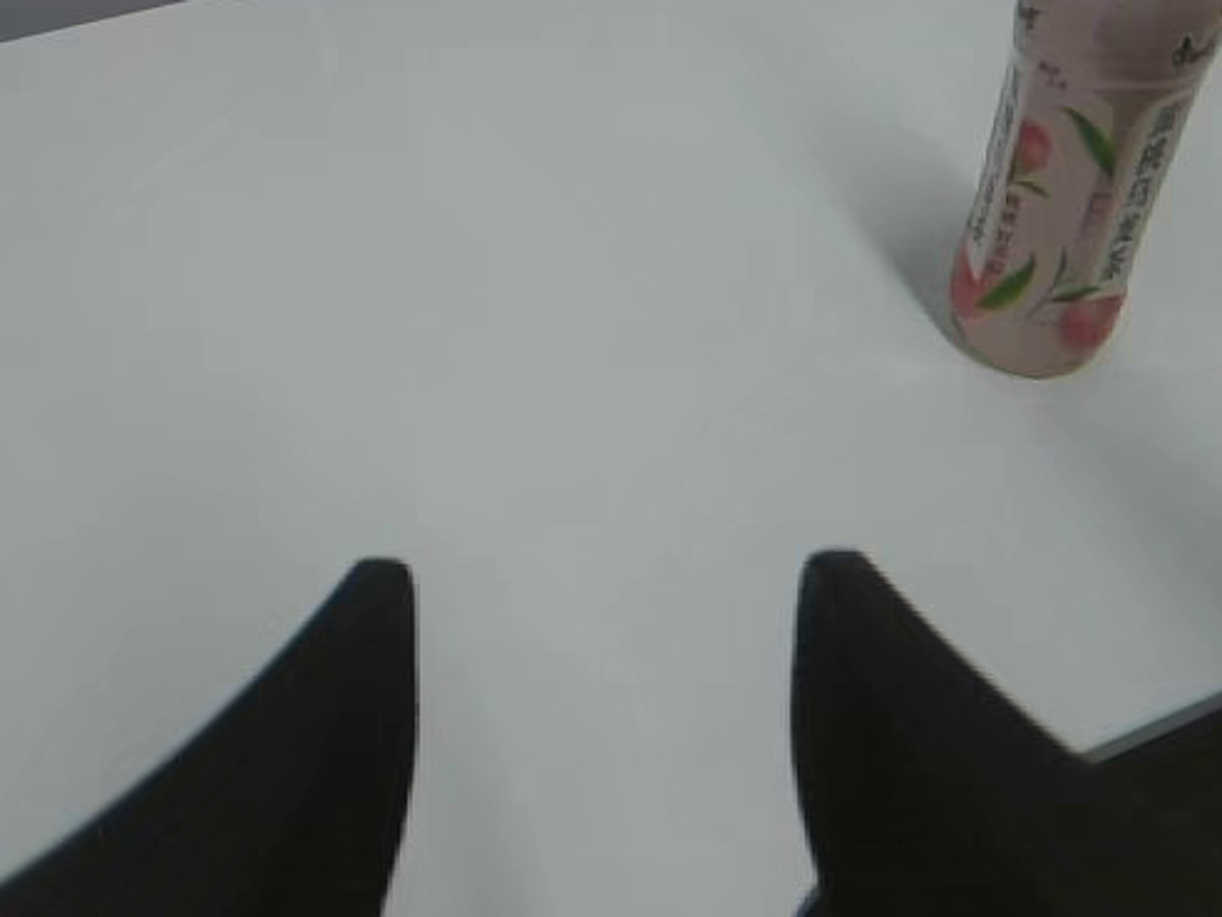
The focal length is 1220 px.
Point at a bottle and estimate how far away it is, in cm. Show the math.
Position in the image: (1118, 26)
Endpoints: (1015, 56), (1182, 119)
Apparent size = √((1182 - 1015)² + (119 - 56)²) = 178 px
Physical size ≈ 5.6 cm
Depth = focal length × physical size / apparent size = 1220 × 5.6 / 178 = 38.4 cm
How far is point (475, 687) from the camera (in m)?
0.39
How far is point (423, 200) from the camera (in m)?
0.56
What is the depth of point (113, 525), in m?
0.44
